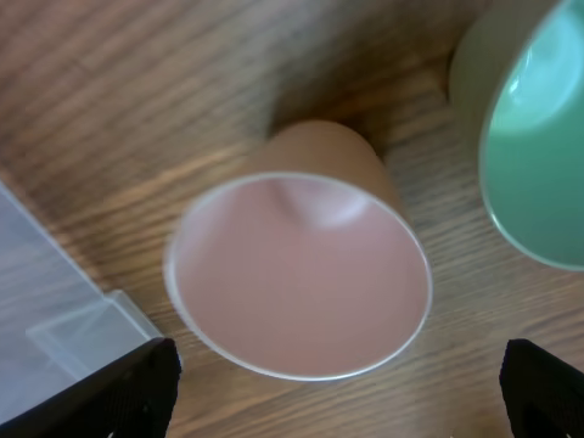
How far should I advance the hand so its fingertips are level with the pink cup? 4.8 centimetres.
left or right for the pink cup Left, that's it.
